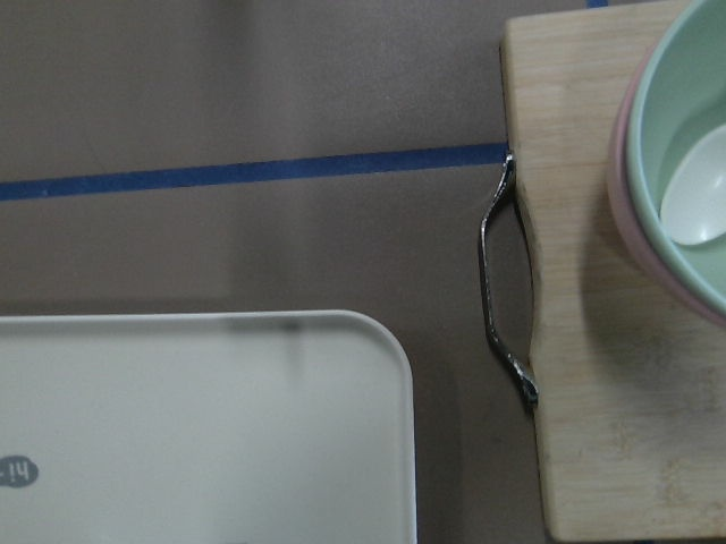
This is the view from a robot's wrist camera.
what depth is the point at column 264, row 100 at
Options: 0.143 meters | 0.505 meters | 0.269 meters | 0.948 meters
0.269 meters
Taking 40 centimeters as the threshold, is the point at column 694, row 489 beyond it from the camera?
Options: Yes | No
No
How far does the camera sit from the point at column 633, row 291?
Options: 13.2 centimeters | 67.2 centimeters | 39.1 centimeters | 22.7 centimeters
22.7 centimeters
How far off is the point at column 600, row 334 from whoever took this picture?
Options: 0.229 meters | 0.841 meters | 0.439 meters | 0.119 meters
0.229 meters
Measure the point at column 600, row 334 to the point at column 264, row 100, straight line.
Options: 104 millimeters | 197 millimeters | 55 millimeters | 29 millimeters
197 millimeters
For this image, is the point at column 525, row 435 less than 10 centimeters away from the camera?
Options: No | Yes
No
